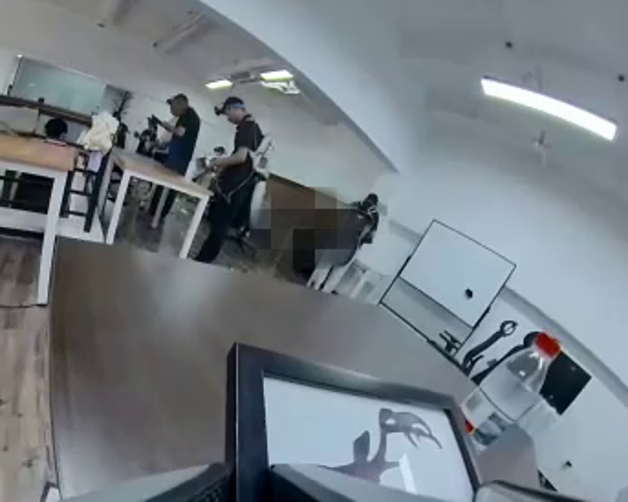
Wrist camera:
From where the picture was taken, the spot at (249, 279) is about 0.61 meters away.
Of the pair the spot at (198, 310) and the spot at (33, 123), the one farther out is the spot at (33, 123).
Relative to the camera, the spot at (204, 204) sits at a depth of 2.40 meters.
